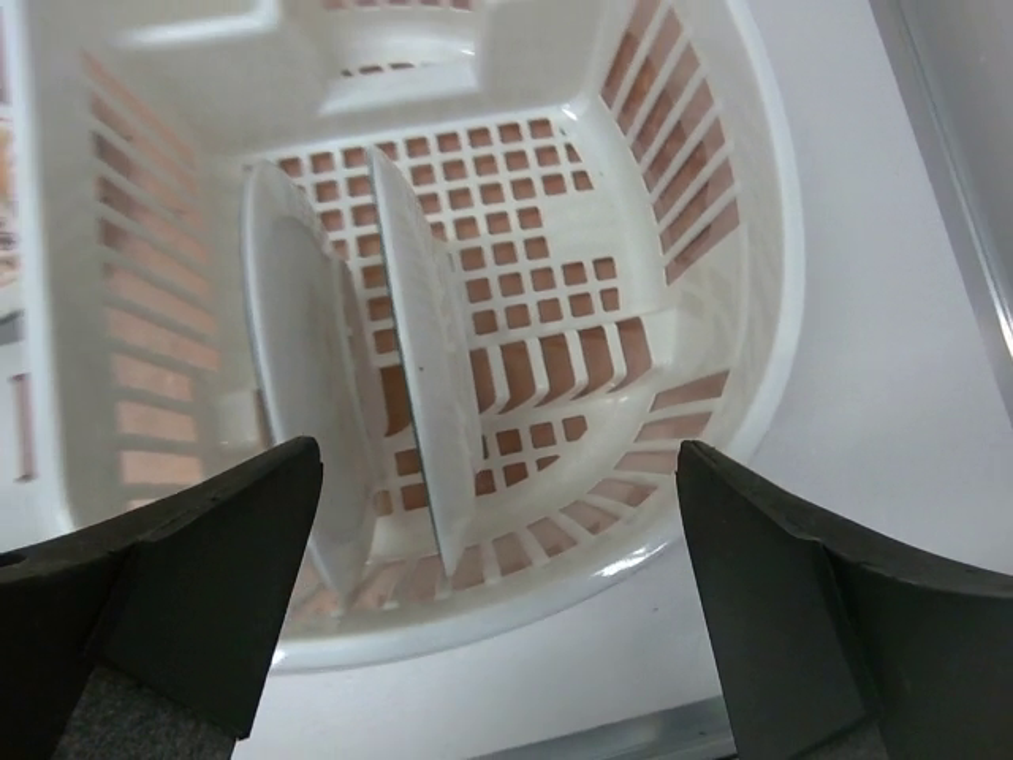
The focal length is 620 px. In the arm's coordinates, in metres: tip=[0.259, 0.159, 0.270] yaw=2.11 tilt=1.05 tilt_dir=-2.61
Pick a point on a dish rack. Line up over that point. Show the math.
Dish rack: pixel (592, 149)
Where the gripper would land: (503, 477)
Error right in the image ≈ 0.059 m
Error up in the image ≈ 0.227 m
Image right, in the arm's axes = (cos(yaw), sin(yaw)) = (cos(2.11), sin(2.11)) = (-0.513, 0.858)
Image up, in the arm's axes = (-sin(yaw), cos(yaw)) = (-0.858, -0.513)
Move = error right · image right + error up · image up = 0.059 · (-0.513, 0.858) + 0.227 · (-0.858, -0.513) = (-0.225, -0.066) m
Target = tip + move = (0.259, 0.159) + (-0.225, -0.066) = (0.034, 0.093) m
Distance to move = √((-0.225)² + (-0.066)²) = 0.234 m
Already lined up (within 0.02 m)? 0.234 ≥ 0.02, so no
